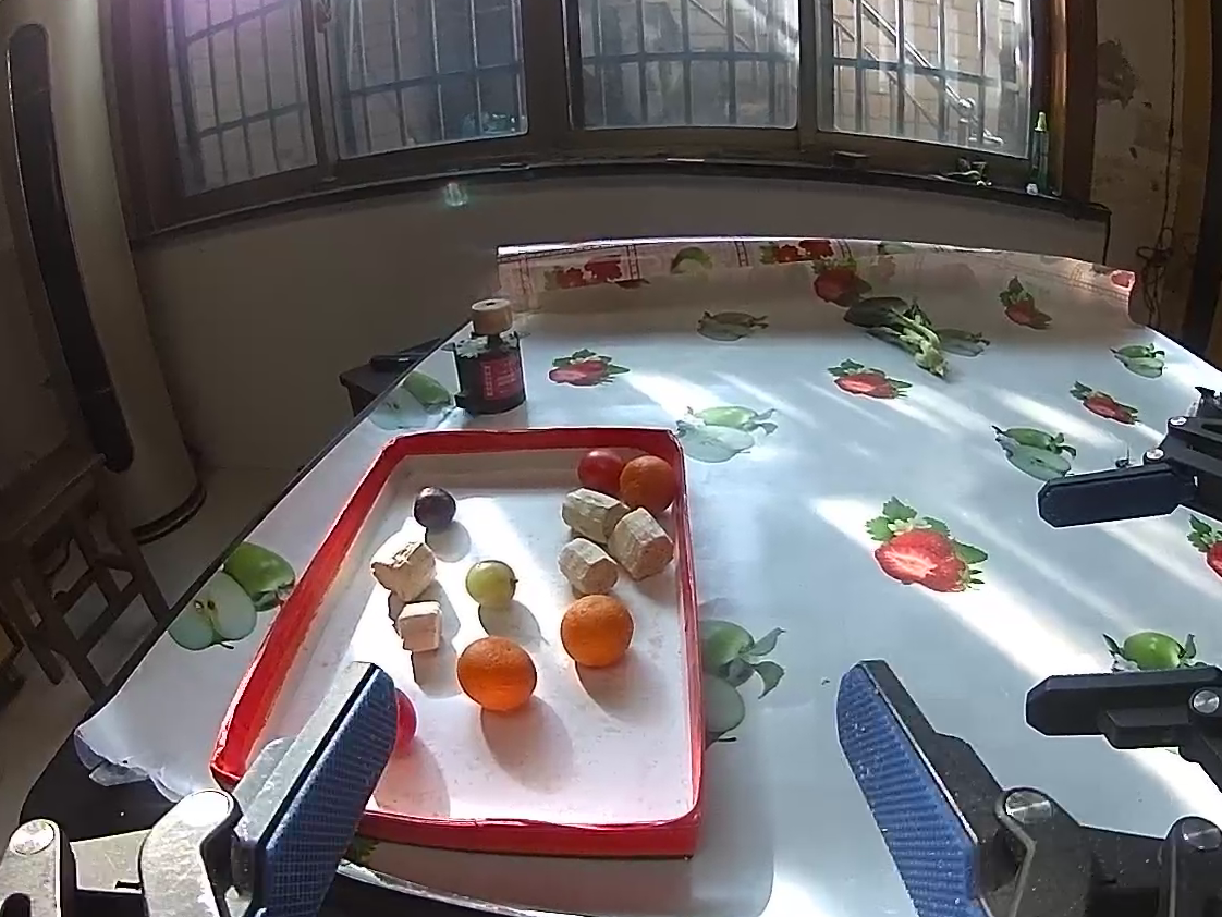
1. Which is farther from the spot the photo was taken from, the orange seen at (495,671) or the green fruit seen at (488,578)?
The green fruit.
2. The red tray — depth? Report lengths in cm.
Approximately 26.6 centimeters.
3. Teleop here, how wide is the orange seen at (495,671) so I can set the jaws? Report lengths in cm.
Approximately 3.5 centimeters.
